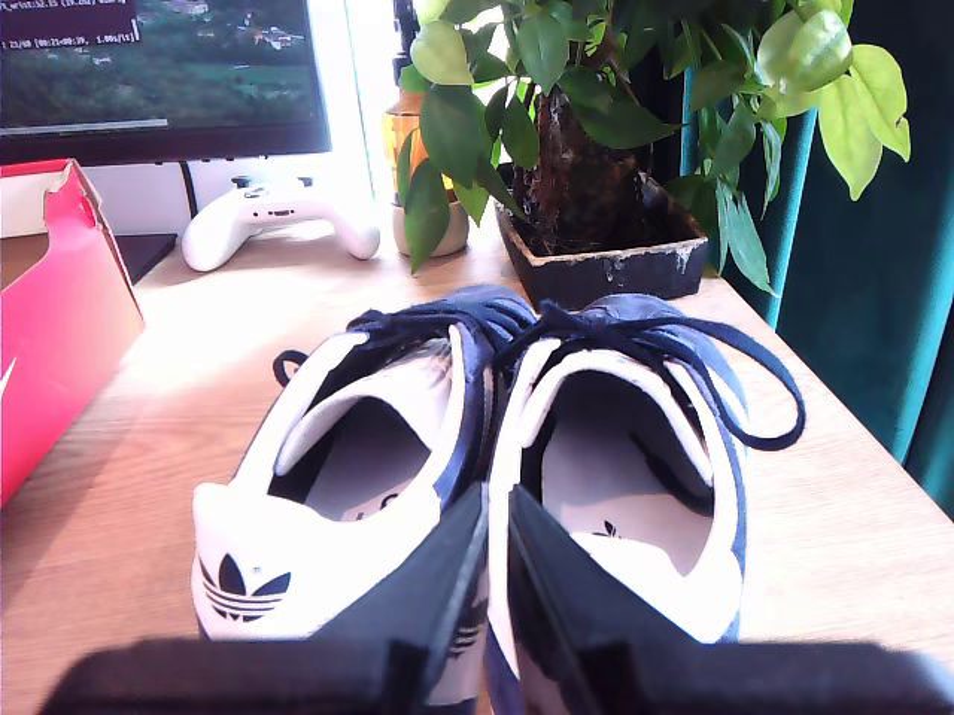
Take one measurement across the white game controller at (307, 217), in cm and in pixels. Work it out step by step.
Real span ≈ 14.9 cm
Endpoints: (188, 226), (375, 212)
Span in the image = √((375 - 188)² + (226 - 212)²) = 188 px
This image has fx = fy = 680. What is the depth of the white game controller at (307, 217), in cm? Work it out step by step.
Depth = focal length × real span / span in the image = 680 × 14.9 / 188 = 53.9 cm
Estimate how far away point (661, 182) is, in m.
0.553
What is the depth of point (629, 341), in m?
0.242
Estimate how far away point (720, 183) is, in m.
0.467
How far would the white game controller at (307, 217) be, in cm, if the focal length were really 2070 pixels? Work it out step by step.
Depth = focal length × real span / span in the image = 2070 × 14.9 / 188 = 164.1 cm
